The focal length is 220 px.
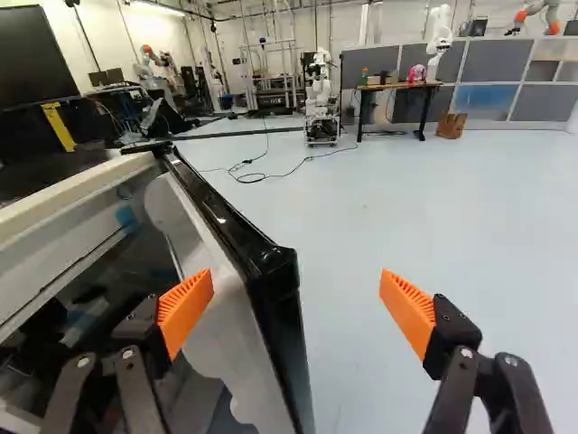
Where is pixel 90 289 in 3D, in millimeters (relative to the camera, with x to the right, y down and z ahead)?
(-629, 192, 642)

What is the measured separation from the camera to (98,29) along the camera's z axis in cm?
503.5

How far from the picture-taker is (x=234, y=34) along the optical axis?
7.30 metres

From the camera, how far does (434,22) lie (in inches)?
94.58

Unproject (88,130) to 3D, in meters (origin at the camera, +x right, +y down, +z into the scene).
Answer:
(-3.378, -1.545, 3.379)

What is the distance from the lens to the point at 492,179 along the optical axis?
201.5cm

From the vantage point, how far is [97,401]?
9.8cm

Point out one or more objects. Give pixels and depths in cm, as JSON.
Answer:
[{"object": "wooden-topped desk", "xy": [398, 86], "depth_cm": 289.5}, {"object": "floor", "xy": [361, 208], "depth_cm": 176.8}]

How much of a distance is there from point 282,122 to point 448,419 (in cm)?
566.6

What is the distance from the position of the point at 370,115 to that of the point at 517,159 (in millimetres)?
2104

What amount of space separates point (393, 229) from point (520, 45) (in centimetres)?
350.0

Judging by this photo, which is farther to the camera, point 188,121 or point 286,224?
point 188,121

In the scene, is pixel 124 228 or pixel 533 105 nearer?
pixel 124 228

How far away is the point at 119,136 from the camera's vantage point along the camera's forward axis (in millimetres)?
3971

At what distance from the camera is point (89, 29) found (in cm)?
484.9

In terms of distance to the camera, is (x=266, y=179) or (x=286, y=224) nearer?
(x=286, y=224)

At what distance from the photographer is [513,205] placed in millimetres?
1636

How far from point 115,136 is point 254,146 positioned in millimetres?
2529
